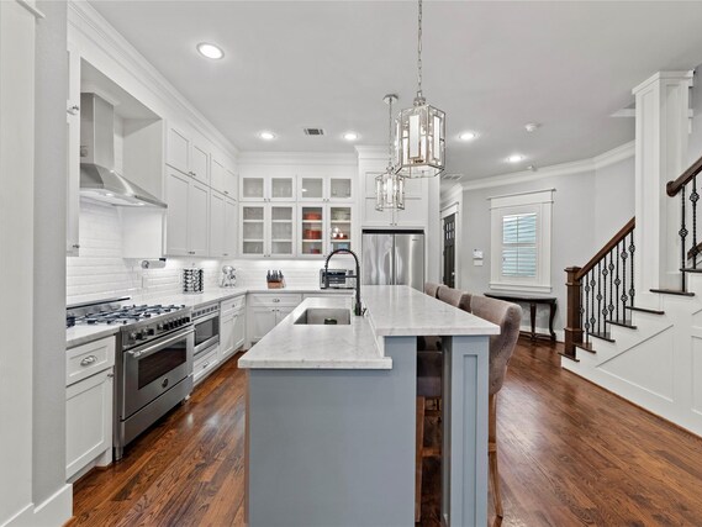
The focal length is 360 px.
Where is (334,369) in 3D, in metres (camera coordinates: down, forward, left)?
(0.43, 1.44, 0.06)

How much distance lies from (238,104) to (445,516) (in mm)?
3708

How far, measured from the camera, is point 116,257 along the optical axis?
3053mm

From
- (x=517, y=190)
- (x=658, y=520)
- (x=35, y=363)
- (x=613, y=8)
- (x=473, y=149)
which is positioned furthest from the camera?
(x=517, y=190)

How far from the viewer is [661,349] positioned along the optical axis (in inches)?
115

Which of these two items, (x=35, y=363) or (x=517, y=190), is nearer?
(x=35, y=363)

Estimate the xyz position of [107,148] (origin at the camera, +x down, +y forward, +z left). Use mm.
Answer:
(-874, 2720, 1851)

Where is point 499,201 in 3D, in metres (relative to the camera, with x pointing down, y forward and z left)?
(-1.11, 6.38, -2.66)

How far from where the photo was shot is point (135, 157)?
3218 millimetres

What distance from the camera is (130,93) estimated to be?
273cm

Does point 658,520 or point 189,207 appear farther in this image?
point 189,207

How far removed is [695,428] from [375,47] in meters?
3.63

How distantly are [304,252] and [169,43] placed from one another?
3.01 meters

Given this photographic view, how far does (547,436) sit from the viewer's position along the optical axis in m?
2.53

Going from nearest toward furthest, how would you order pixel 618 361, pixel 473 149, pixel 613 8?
pixel 613 8 → pixel 618 361 → pixel 473 149

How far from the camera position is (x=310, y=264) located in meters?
5.41

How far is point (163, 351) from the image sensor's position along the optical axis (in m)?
2.61

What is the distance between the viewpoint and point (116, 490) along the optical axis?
1.91m

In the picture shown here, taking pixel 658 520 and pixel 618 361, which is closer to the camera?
pixel 658 520

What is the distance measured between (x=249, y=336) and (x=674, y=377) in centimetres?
433

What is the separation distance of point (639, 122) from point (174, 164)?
432 cm

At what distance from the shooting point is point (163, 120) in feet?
10.5

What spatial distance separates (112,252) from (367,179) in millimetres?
3092
